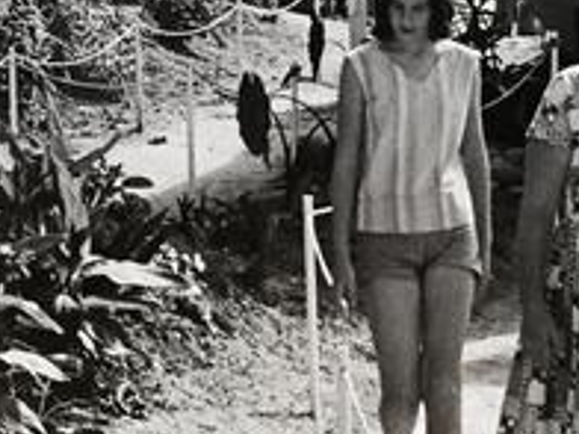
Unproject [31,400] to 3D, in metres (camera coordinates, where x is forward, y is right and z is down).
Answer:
(6.45, -0.68, 0.48)

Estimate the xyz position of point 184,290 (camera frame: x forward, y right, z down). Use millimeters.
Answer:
(7503, -323, 227)

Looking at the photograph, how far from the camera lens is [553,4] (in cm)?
1008

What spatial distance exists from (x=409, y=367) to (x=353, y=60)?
75 centimetres

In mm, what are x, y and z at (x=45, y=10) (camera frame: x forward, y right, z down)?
(11554, -1163, -986)

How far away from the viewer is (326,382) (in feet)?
25.1

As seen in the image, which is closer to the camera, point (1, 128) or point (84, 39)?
point (1, 128)

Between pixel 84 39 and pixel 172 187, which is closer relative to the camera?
pixel 172 187

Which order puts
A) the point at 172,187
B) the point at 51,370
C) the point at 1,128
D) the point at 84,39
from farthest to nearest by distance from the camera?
the point at 84,39, the point at 172,187, the point at 1,128, the point at 51,370

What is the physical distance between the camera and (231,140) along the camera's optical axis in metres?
10.9

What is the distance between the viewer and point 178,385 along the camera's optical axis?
23.7 ft

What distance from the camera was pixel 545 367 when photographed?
5259 mm

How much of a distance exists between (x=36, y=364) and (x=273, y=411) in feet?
3.96

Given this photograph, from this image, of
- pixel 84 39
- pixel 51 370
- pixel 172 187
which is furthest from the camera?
pixel 84 39

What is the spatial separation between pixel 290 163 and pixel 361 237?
352 centimetres

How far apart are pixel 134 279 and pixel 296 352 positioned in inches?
40.5

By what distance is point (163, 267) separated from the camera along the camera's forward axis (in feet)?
24.8

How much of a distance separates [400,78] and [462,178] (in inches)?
11.3

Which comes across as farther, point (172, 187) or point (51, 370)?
point (172, 187)

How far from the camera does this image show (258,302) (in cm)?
820

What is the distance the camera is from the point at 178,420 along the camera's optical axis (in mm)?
6879

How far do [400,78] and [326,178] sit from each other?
348cm

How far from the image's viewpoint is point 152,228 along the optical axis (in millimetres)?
7407
